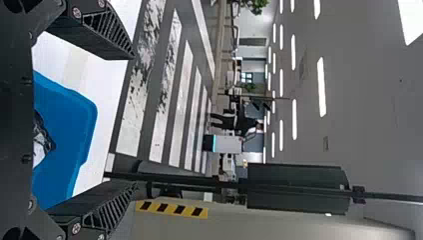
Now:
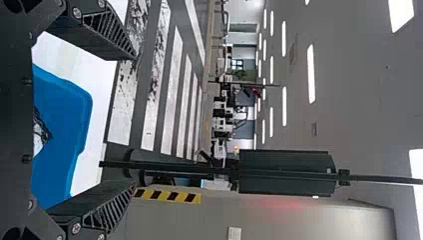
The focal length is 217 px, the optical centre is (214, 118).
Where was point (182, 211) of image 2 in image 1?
[188, 226]
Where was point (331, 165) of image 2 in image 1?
[344, 181]
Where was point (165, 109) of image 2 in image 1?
[174, 121]
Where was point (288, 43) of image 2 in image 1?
[298, 56]
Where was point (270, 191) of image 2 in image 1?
[280, 207]
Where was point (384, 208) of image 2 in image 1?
[404, 229]
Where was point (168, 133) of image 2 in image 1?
[176, 145]
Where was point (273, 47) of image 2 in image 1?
[283, 60]
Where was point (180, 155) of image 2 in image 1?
[188, 167]
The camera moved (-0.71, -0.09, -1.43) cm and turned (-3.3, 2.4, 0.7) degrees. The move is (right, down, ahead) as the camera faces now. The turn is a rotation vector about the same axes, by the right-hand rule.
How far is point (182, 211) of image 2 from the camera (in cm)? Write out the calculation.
Same point in image 1: (188, 226)
Lens distortion: small
With the camera's turn undone = (188, 226) rotated by (3.3, -2.4, -0.7) degrees = (181, 212)
Parallax in x = 181 - 182 = -1 px, too small to triangulate
Depth by eye ≈ 226.4 cm
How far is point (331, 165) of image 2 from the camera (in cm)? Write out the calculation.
Same point in image 1: (344, 181)
Lens distortion: small
With the camera's turn undone = (344, 181) rotated by (3.3, -2.4, -0.7) degrees = (331, 165)
Parallax in x = 331 - 331 = 0 px, too small to triangulate
Depth by eye ≈ 160.2 cm
